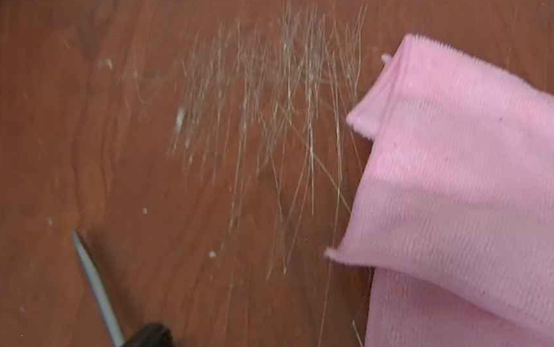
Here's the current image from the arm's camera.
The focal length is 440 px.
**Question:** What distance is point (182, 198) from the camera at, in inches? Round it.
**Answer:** 10 in or so.

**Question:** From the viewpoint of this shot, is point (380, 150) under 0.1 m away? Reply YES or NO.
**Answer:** NO

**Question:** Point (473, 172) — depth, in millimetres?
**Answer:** The depth is 211 mm.

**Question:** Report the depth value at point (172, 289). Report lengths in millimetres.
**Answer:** The depth is 222 mm.

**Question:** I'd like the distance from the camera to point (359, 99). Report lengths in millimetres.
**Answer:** It's 263 mm away.

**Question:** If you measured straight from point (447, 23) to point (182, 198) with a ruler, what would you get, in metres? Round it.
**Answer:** It comes to 0.20 m.

